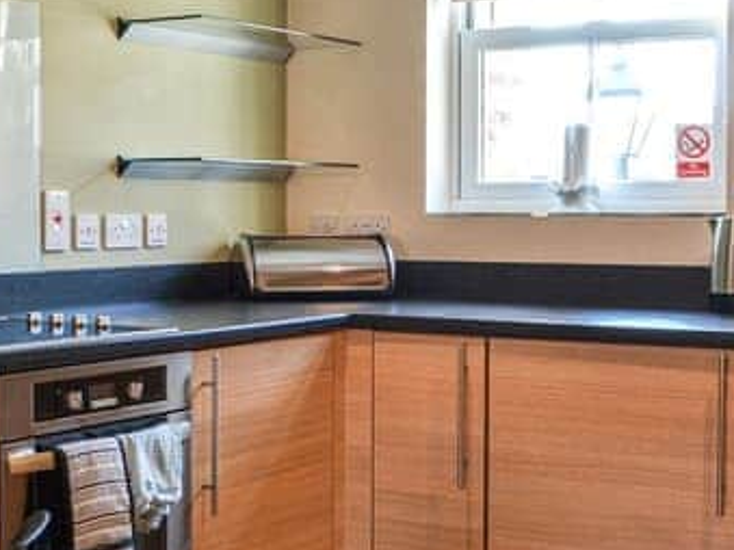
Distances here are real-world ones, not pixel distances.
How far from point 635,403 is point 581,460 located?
0.58 ft

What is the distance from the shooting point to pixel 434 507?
130 inches

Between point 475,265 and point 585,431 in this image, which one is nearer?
point 585,431

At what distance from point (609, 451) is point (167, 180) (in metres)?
1.38

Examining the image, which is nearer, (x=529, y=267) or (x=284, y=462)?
(x=284, y=462)

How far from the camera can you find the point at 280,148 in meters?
4.20

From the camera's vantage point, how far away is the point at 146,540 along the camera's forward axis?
2.83 m

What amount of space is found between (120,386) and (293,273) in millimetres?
1103

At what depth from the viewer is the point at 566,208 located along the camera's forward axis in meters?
3.80

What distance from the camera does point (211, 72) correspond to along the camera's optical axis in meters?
3.91

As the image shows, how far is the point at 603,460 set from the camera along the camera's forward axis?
3098 millimetres

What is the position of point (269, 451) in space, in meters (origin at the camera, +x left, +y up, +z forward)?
(0.21, -0.38, 3.18)

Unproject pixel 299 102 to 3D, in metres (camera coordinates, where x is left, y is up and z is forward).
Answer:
(0.19, 0.49, 4.20)

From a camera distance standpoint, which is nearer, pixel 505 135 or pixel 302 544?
pixel 302 544

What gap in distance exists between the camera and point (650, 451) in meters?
3.04

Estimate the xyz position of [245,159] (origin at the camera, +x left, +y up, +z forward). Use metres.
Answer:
(0.33, 0.32, 4.05)

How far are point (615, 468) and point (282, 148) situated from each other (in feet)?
5.11

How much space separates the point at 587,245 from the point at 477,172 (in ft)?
1.43

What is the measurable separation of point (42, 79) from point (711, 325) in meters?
1.59

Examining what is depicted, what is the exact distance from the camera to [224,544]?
304 cm

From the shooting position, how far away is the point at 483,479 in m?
3.24
